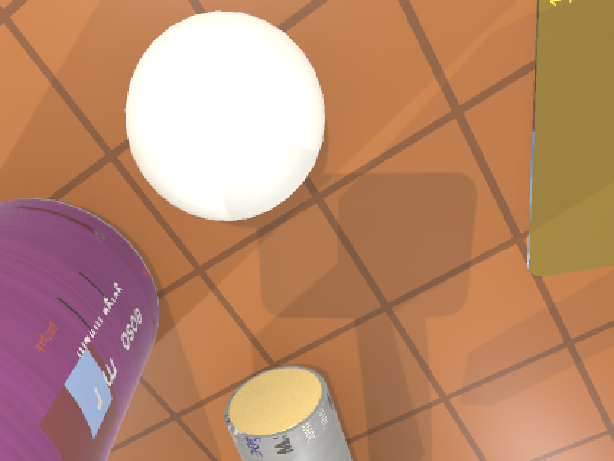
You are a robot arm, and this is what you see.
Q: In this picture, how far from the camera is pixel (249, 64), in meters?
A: 0.075 m
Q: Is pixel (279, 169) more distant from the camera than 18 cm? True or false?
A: False
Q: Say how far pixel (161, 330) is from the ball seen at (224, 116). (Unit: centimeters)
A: 7.0 cm
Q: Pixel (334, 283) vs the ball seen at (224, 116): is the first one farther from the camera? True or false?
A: True
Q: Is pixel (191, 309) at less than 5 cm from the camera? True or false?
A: False
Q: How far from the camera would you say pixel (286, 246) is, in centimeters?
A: 11.8 cm
